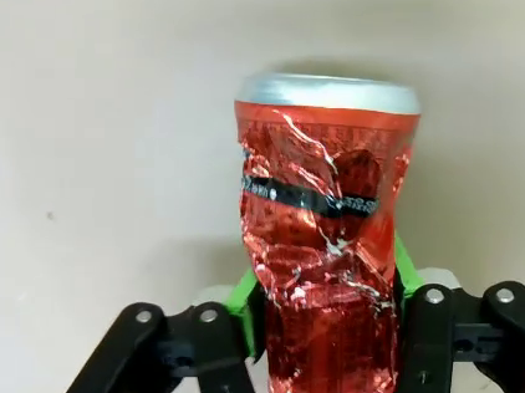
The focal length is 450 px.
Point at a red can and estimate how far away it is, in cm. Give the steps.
Position in the image: (326, 141)
Edges: (242, 236), (393, 239)
Span in pixels = √((393 − 242)² + (239 − 236)²) = 151 px
Physical span ≈ 3.9 cm
Distance from the camera = focal length × physical span / span in pixels = 450 × 3.9 / 151 = 11.6 cm
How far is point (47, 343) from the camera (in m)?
0.169
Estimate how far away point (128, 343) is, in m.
0.095
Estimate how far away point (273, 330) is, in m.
0.114
